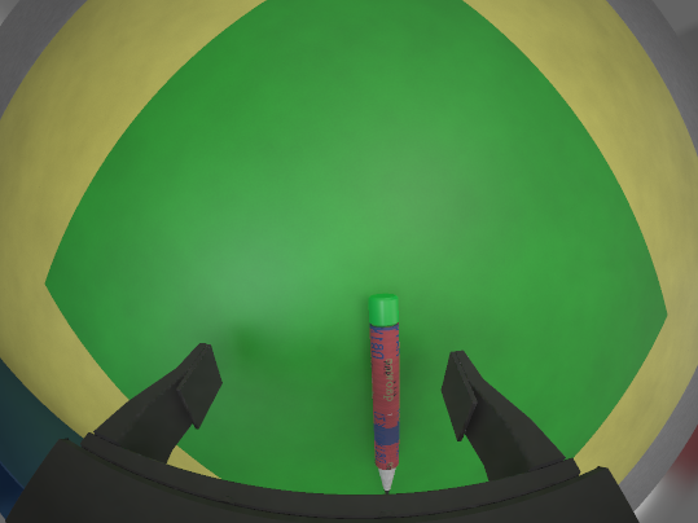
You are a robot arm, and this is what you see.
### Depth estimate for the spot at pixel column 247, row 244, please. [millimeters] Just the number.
122

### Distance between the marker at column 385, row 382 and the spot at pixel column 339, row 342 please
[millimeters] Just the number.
27

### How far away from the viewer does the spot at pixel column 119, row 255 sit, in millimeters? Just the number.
118

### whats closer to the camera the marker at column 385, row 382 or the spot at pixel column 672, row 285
marker at column 385, row 382

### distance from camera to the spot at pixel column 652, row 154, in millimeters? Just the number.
132

